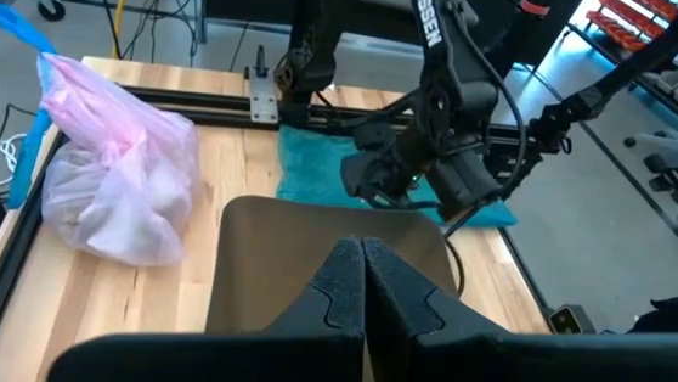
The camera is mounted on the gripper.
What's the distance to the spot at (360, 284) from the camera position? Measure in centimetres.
Approx. 7.5 cm.
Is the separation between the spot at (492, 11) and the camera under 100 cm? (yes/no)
No.
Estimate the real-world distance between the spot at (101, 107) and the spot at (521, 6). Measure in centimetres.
Approx. 66.7 cm.
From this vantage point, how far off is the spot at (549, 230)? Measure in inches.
Approx. 76.5 in.
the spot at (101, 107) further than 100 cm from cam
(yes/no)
No.
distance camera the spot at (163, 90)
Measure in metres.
Approx. 0.727 m.
